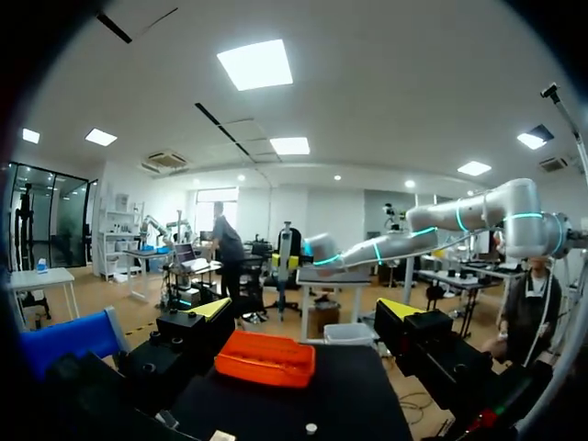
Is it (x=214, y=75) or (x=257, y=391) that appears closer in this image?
(x=257, y=391)

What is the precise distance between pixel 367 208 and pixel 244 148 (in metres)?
3.669

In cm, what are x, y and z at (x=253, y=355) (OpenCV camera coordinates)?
(-16.4, 40.8, 52.8)

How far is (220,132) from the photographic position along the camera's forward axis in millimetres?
2474

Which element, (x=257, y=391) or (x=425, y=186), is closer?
(x=257, y=391)

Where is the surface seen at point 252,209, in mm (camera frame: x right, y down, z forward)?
(-1452, -597, 5387)

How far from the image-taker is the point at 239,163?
3.831 metres

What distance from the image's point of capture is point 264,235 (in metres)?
5.311

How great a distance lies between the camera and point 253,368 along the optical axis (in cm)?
39.3

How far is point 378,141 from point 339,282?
2.269 m

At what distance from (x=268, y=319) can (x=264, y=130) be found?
2643mm

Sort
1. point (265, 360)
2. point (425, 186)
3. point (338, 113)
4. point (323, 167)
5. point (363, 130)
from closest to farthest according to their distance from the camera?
point (265, 360) → point (338, 113) → point (363, 130) → point (323, 167) → point (425, 186)

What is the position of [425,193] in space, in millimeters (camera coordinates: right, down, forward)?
(3631, -1090, 4911)

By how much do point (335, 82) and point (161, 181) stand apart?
513.1 cm

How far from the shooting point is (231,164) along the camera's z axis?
12.613 ft

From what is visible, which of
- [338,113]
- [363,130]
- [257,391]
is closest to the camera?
[257,391]

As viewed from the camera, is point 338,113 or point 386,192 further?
point 386,192

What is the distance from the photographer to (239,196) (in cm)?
542.0

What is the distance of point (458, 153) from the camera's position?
240.3cm

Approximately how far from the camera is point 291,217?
17.475 feet

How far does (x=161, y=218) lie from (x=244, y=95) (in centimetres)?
437.6

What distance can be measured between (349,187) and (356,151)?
217.0 centimetres

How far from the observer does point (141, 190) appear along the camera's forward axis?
3578mm
